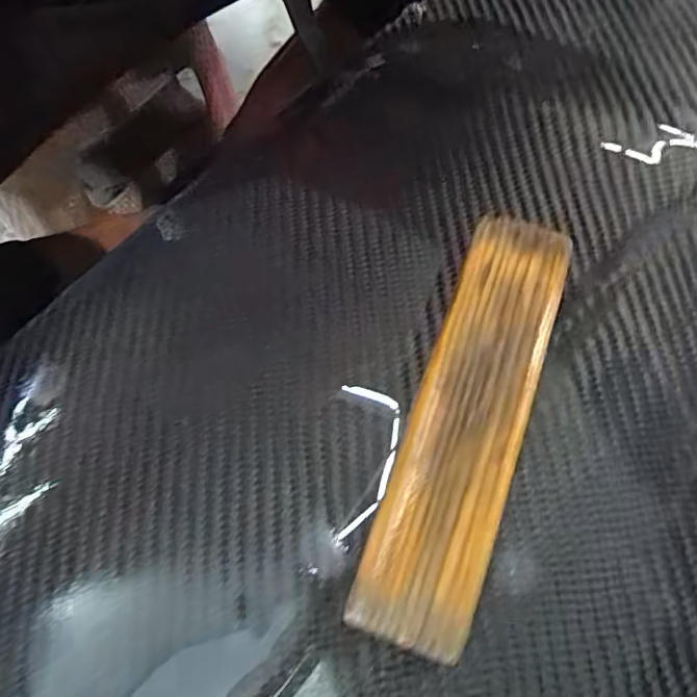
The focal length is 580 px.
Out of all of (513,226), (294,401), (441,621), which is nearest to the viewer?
(441,621)

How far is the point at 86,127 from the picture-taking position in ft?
1.560

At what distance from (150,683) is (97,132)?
1.462ft

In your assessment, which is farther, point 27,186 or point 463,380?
point 27,186

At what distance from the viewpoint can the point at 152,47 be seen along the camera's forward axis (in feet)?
1.442

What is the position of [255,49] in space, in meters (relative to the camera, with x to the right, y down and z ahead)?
(-0.115, -0.369, 0.714)

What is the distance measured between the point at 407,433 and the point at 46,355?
0.528 ft

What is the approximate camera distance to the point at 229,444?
1.046ft

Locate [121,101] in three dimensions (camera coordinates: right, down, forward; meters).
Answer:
(-0.188, -0.205, 0.480)

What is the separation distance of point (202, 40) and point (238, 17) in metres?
0.199

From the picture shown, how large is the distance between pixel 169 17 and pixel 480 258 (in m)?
0.264

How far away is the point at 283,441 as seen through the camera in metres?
0.307

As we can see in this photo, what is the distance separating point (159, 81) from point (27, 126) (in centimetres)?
16.4

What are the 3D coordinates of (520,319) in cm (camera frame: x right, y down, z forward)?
(6.1, -1.0, 20.6)

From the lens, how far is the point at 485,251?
0.218 metres

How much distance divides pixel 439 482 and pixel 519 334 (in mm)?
60

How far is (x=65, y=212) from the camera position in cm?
51.5

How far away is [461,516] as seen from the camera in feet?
0.592

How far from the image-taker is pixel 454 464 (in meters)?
0.186

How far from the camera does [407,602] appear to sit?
17.1 centimetres

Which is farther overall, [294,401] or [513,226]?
[294,401]

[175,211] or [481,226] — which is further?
[175,211]

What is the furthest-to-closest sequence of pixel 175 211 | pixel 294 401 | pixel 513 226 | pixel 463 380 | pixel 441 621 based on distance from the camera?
pixel 294 401 → pixel 175 211 → pixel 513 226 → pixel 463 380 → pixel 441 621
